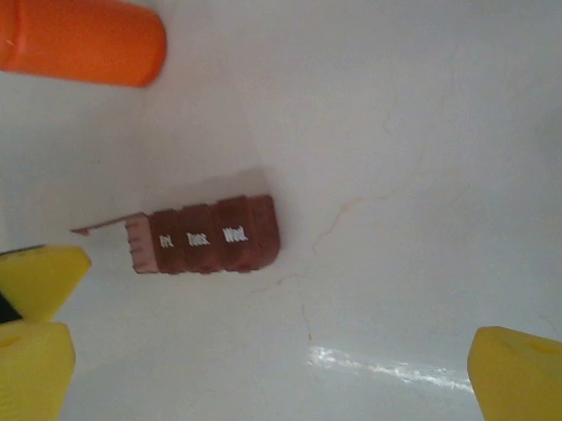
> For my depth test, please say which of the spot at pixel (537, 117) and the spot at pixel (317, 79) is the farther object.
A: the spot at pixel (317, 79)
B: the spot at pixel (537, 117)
A
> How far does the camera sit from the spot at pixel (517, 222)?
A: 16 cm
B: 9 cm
A
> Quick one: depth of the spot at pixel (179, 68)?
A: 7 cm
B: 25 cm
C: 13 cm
B
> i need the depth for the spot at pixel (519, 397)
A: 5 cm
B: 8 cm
B
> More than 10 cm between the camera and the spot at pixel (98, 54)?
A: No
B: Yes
B
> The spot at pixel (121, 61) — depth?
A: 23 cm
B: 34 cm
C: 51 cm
A
